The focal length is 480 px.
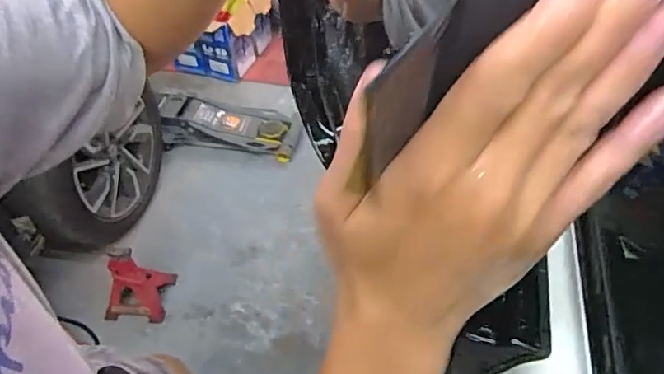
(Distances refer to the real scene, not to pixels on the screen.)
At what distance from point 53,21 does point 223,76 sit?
2019mm

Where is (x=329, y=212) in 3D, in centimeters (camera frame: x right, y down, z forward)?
(-0.1, 1.1, 20.0)

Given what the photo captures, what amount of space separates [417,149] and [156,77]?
2.36m

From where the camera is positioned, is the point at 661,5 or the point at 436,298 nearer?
the point at 661,5

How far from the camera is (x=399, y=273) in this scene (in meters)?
0.20

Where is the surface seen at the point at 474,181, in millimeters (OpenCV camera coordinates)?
(54, -2, 180)

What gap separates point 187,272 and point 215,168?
482mm

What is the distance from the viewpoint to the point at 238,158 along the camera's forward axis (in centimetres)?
196.6

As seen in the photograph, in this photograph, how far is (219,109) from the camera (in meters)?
2.06

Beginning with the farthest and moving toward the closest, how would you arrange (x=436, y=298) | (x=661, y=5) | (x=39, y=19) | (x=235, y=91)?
(x=235, y=91) > (x=39, y=19) > (x=436, y=298) > (x=661, y=5)

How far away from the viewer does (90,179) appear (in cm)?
145.0

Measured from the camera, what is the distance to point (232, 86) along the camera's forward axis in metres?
2.23

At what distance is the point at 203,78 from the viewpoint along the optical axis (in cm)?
233.2

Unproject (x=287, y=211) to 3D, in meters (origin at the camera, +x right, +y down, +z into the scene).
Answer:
(-0.160, 0.088, 1.747)

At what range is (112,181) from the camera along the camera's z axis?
5.289 feet

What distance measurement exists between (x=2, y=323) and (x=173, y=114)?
1.79 metres

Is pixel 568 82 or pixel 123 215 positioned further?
pixel 123 215

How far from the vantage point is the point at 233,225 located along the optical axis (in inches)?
68.45

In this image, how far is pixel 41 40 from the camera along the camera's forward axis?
0.30 m

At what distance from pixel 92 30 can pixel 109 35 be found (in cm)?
1.3

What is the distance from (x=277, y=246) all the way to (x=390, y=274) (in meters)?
1.47

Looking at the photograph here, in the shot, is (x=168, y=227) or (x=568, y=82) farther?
(x=168, y=227)

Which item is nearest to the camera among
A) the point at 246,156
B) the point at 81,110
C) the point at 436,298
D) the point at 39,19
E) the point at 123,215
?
the point at 436,298
